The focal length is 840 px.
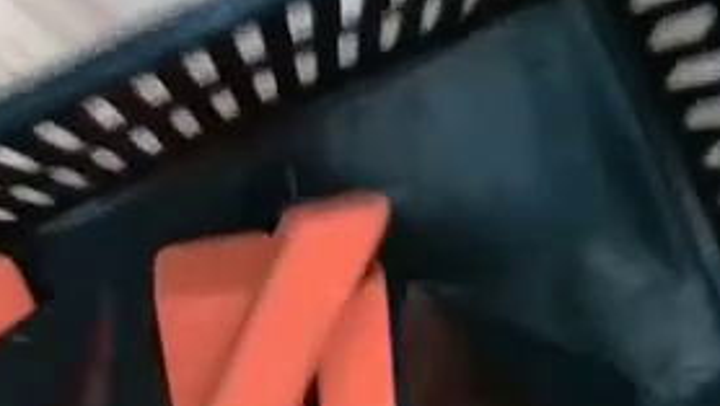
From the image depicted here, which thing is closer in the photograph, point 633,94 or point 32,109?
point 32,109

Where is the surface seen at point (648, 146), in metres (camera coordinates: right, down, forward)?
(0.046, -0.010, 0.152)

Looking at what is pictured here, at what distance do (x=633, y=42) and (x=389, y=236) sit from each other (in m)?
0.050

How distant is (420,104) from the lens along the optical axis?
148mm

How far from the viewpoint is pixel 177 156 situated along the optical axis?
139 millimetres

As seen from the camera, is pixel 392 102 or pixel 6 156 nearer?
pixel 6 156

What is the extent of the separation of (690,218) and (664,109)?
0.019 m

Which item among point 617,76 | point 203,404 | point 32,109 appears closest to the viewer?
point 32,109

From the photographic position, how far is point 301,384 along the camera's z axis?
0.420 ft

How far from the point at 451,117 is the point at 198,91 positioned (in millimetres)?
54

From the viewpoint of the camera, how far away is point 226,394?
131 mm

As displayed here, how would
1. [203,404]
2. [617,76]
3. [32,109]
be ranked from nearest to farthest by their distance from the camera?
[32,109], [203,404], [617,76]

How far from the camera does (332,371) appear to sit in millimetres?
128

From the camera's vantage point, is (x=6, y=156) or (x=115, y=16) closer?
(x=6, y=156)

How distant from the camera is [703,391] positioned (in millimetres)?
155

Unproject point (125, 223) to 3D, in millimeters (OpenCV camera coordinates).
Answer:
(-41, 4, 144)

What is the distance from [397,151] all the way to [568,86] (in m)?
0.030

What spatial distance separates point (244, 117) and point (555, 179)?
0.054 metres

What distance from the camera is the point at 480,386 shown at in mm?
87

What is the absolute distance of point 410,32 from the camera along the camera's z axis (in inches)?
5.13

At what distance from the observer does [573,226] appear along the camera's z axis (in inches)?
6.02

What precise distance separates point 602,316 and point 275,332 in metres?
0.059

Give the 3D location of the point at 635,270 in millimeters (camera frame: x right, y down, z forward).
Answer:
(45, 11, 154)
